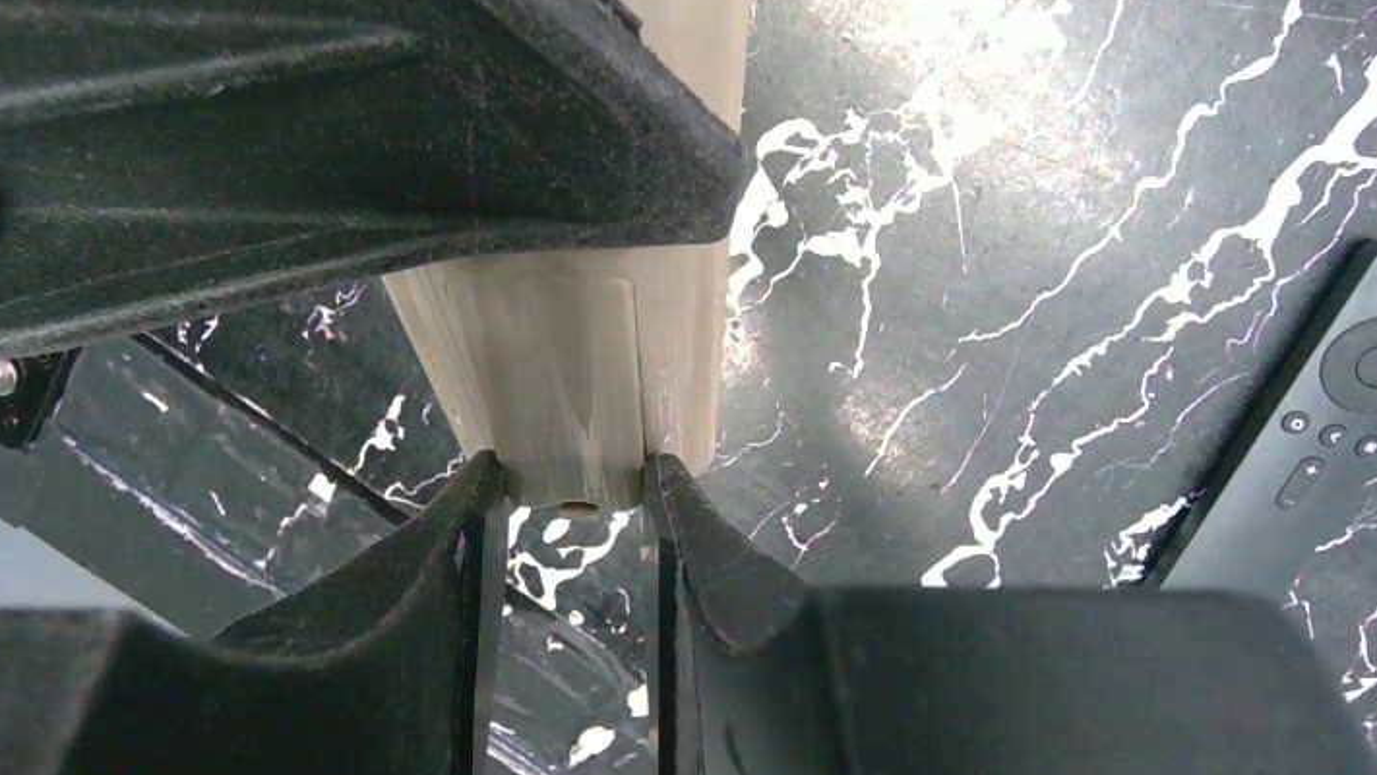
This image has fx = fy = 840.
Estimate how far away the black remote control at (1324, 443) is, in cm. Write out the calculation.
Physical span ≈ 4.5 cm
Opposite edges: (1261, 402), (1373, 475)
Span in pixels = √((1373 − 1261)² + (475 − 402)²) = 134 px
Distance from the camera = focal length × physical span ÷ span in pixels = 840 × 4.5 ÷ 134 = 28.2 cm
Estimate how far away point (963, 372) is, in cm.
29.2
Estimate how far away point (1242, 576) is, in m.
0.293
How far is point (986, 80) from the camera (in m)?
0.260
